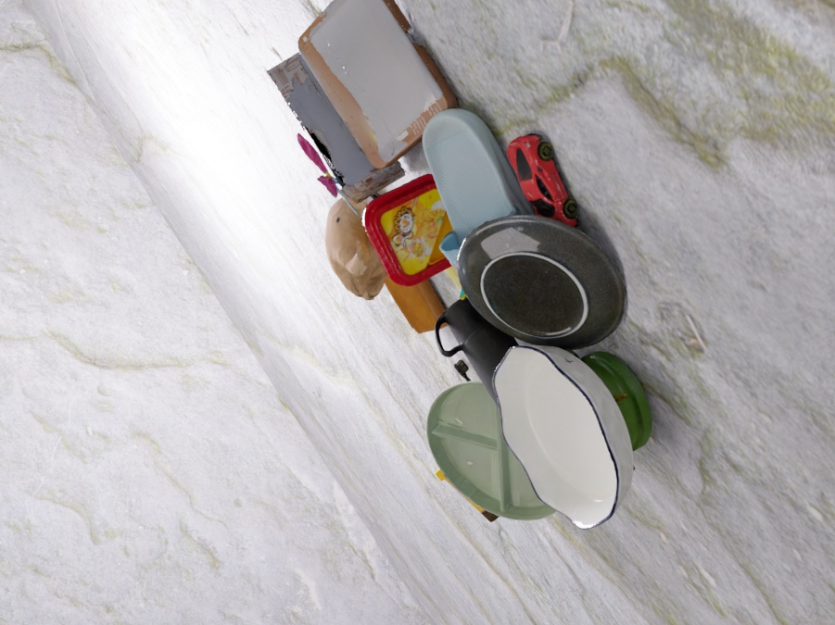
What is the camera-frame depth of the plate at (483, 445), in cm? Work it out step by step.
Opposite edges: (452, 386), (527, 520)
True span across the view ≈ 21.2 cm
Apparent span = √((527 - 452)² + (520 - 386)²) = 154 px
Focal length ≈ 850 px
Depth = focal length · true span / apparent span = 850 · 21.2 / 154 = 117.0 cm
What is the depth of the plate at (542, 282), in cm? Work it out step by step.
Opposite edges: (461, 283), (625, 283)
True span across the view ≈ 16.5 cm
Apparent span = 625 - 461 = 164 px
Depth = focal length · true span / apparent span = 850 · 16.5 / 164 = 85.5 cm
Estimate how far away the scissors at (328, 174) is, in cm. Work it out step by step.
Opposite edges: (297, 140), (362, 209)
True span across the view ≈ 11.6 cm
Apparent span = √((362 - 297)² + (209 - 140)²) = 95 px
Depth = focal length · true span / apparent span = 850 · 11.6 / 95 = 103.8 cm
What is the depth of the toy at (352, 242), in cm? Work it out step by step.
Opposite edges: (338, 199), (371, 299)
True span across the view ≈ 14.3 cm
Apparent span = √((371 - 338)² + (299 - 199)²) = 105 px
Depth = focal length · true span / apparent span = 850 · 14.3 / 105 = 115.8 cm
